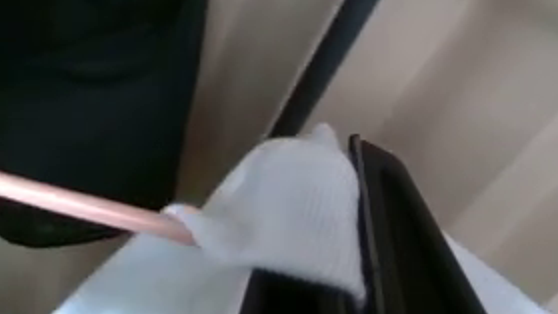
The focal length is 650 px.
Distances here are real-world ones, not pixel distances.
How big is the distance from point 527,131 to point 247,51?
29.5 centimetres

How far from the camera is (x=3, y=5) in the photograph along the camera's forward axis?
560mm

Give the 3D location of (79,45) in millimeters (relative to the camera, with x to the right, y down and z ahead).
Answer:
(-186, -104, 611)

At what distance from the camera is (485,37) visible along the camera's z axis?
56.6 centimetres

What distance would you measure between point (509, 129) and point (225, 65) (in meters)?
0.304

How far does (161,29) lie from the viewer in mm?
616

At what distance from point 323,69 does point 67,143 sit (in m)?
0.357

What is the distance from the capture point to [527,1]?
526mm

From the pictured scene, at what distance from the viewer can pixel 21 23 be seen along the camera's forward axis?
0.578m

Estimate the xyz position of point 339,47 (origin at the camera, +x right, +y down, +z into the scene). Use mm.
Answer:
(38, -68, 406)

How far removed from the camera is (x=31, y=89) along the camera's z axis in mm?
626

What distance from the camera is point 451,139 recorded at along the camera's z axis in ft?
2.148

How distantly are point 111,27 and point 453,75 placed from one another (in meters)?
0.324

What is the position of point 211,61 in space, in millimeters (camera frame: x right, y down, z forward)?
(-73, -104, 710)

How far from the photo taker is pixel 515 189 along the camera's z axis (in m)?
0.655

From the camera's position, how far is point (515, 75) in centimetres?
57.5
